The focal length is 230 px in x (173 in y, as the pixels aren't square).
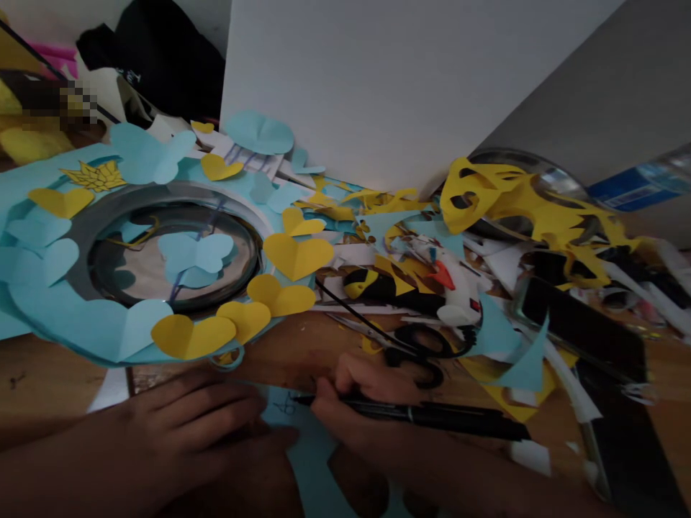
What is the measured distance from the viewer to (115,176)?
0.124 m

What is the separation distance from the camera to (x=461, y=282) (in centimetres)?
25.7

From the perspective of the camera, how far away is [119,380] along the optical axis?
4.92 inches

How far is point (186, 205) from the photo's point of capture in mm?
187

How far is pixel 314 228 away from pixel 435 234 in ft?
0.586

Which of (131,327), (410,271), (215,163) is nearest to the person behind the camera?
(131,327)

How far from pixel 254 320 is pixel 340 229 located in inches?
6.59

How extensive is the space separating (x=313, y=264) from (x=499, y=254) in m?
0.258

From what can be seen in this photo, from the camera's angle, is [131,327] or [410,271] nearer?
[131,327]

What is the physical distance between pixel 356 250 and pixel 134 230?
209 millimetres

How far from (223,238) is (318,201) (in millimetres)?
125

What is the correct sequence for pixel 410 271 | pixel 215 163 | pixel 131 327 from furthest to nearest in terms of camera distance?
pixel 410 271 → pixel 215 163 → pixel 131 327

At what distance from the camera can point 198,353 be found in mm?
123

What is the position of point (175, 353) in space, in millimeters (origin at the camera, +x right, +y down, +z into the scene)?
(-99, 75, 116)

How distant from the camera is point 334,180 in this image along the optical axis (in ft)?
0.996

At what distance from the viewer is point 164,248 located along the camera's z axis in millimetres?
146

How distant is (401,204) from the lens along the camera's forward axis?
30.3 cm

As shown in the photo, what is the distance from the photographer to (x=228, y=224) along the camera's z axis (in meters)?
0.196

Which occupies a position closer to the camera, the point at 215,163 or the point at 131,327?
the point at 131,327

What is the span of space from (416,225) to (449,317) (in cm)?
14.2

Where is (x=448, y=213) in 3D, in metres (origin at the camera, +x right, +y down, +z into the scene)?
(0.106, -0.065, 0.282)

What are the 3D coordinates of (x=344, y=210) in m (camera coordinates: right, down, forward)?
(-0.003, -0.071, 0.257)
